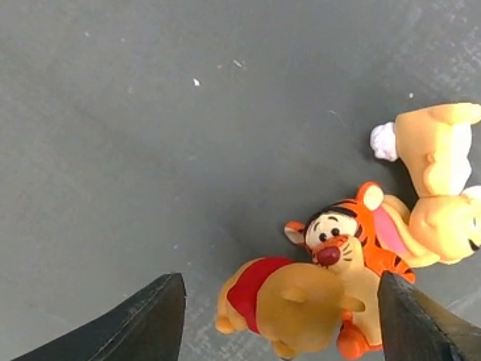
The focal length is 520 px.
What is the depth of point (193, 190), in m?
0.18
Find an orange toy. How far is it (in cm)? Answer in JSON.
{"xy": [290, 302], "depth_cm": 13.8}
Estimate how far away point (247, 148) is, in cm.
17.9
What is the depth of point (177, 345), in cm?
14.3
